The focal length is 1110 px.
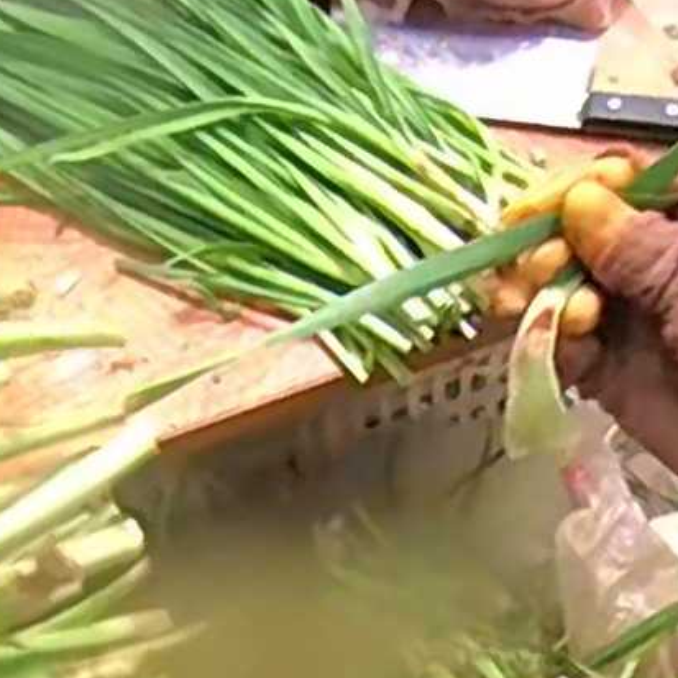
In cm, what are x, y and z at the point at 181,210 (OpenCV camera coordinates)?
(-8.8, -7.1, 61.7)

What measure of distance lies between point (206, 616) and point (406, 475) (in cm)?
16.7

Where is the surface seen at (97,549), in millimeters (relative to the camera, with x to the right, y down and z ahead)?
(-68, 59, 308)

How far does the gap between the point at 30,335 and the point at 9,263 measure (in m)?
0.41

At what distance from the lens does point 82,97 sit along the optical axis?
67.2 cm

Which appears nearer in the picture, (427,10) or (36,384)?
(36,384)

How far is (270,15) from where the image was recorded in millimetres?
690

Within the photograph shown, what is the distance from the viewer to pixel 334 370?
22.61 inches

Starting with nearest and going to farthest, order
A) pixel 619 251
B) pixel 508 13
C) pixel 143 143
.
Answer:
pixel 619 251 < pixel 143 143 < pixel 508 13

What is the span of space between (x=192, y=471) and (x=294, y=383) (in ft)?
0.60

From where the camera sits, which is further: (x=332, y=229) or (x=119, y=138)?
(x=119, y=138)

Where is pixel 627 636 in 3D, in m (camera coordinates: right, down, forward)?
(0.157, 0.162, 0.607)

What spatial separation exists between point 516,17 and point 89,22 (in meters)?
0.27

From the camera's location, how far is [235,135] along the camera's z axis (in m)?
0.61

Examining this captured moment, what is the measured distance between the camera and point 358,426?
0.76 meters

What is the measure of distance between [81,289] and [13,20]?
220 millimetres

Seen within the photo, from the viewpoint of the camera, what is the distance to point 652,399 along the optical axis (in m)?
0.36

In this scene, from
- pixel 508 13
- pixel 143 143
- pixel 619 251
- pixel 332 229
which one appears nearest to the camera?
pixel 619 251

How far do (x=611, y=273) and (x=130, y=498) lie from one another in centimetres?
44.8

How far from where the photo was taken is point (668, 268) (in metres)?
0.34

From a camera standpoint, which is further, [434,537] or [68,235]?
[434,537]

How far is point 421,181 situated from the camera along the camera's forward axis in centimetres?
57.5

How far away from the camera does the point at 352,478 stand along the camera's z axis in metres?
0.76
